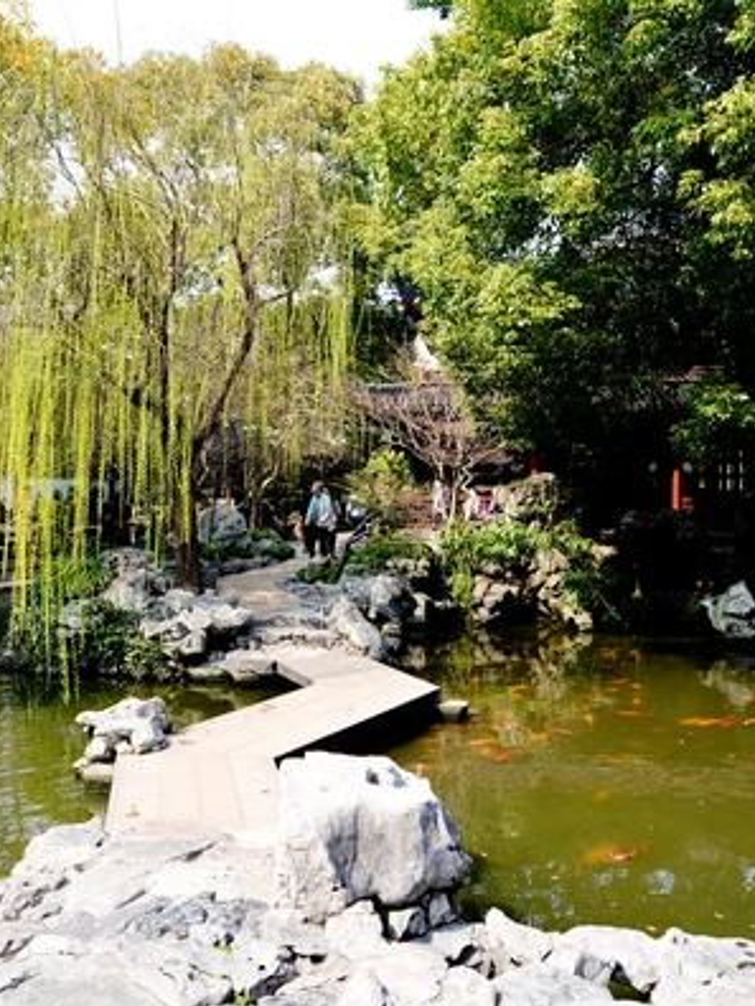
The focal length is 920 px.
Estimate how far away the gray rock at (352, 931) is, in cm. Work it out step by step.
Edges: (329, 947), (382, 919)
Physical size ≈ 21.5 cm
Size in the image = √((382 - 329)² + (947 - 919)²) = 60 px
Distance from the camera = focal length × physical size / size in the image = 920 × 21.5 / 60 = 329.7 cm
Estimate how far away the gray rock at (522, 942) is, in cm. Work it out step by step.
Edges: (484, 939), (553, 939)
Physical size ≈ 25.5 cm
Size in the image = 553 - 484 = 69 px
Distance from the camera = focal length × physical size / size in the image = 920 × 25.5 / 69 = 340.0 cm
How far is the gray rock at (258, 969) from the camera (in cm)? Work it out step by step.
Edges: (231, 957), (294, 957)
Physical size ≈ 20.7 cm
Size in the image = 294 - 231 = 63 px
Distance from the camera = focal length × physical size / size in the image = 920 × 20.7 / 63 = 302.3 cm
